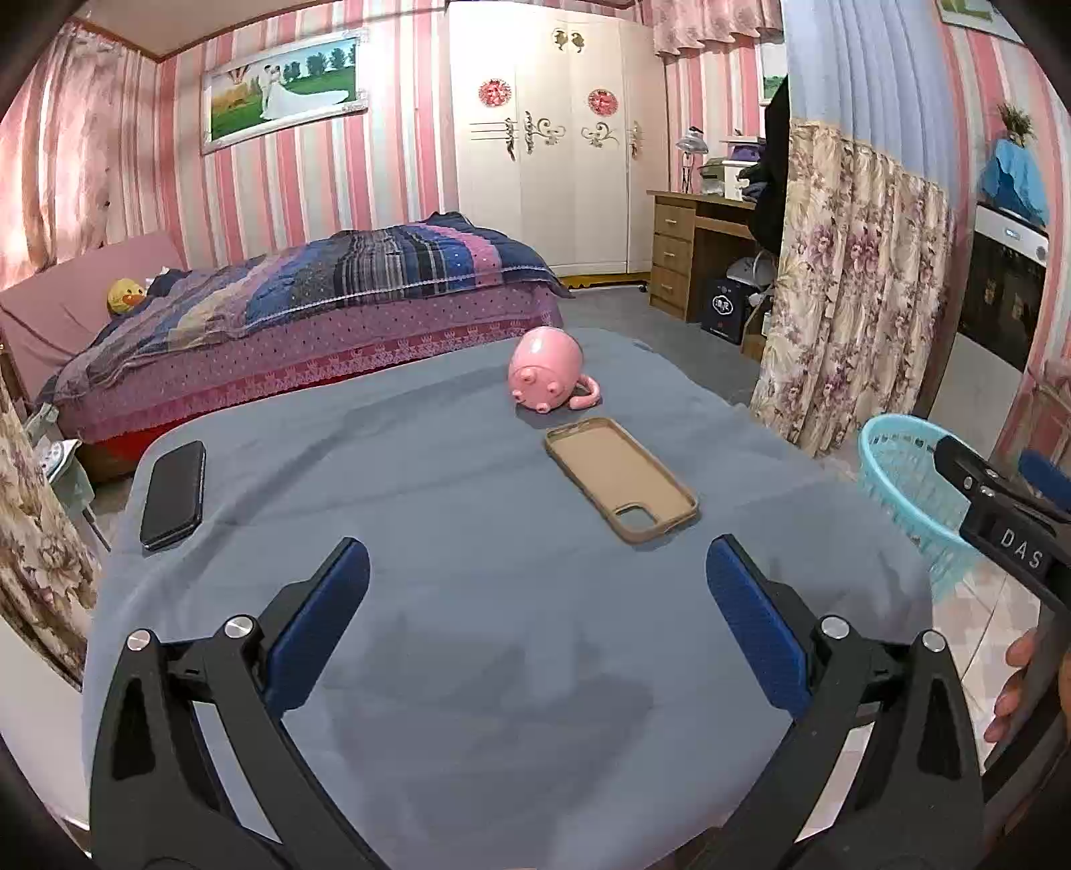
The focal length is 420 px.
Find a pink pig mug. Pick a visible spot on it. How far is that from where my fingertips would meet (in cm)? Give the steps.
Where the fingertips would meet: at (534, 533), depth ≈ 13.1 cm
Pink pig mug: at (548, 357), depth ≈ 41.9 cm
Forward = object depth − fingertip depth = 41.9 − 13.1 = 28.8 cm
Right of the fingertips ≈ 1.4 cm
Down from the fingertips ≈ -10.4 cm
Straight-line distance = √(forward² + right² + down²) = √(28.8² + 1.4² + (-10.4)²) = 30.7 cm
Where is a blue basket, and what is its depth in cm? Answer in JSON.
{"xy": [883, 478], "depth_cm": 30.2}
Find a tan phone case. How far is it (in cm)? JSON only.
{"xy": [604, 460], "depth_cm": 36.3}
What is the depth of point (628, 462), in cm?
36.0
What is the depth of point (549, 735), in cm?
17.3
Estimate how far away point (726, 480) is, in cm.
33.8
